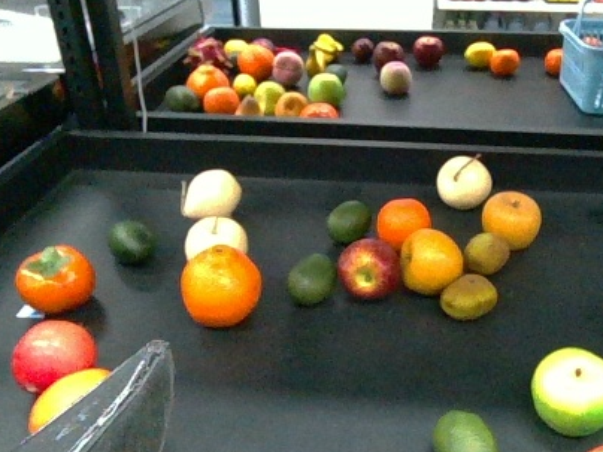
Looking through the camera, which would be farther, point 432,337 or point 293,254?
point 293,254

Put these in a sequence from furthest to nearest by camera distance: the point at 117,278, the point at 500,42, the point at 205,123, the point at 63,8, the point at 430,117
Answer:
1. the point at 500,42
2. the point at 430,117
3. the point at 205,123
4. the point at 63,8
5. the point at 117,278

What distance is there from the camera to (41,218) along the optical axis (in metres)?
0.996

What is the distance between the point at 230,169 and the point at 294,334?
46.3 cm

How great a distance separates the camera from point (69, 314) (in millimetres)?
776

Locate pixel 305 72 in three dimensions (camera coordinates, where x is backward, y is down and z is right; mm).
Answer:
(-1635, -420, 13)

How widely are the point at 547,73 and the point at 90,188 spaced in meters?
1.273

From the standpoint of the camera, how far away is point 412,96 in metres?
1.504

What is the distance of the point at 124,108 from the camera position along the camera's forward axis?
1.124 meters

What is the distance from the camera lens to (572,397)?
54.2 centimetres

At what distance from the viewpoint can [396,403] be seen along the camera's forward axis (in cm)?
61.8

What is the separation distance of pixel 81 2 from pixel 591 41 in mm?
1268

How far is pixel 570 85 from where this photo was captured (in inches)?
57.66

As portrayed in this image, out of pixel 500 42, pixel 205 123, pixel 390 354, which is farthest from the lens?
pixel 500 42

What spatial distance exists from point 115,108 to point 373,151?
1.579ft

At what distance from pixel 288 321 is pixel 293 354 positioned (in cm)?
5.9

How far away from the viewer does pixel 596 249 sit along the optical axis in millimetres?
850

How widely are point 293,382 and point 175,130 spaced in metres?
0.702

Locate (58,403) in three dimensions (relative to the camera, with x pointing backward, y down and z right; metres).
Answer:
(-0.537, 0.155, -0.210)

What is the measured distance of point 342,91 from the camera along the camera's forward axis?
142.5 centimetres

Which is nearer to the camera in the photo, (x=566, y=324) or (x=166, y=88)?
(x=566, y=324)

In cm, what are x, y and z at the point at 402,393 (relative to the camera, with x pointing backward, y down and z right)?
(-63.0, 18.0, 10.9)

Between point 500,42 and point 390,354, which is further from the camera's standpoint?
point 500,42
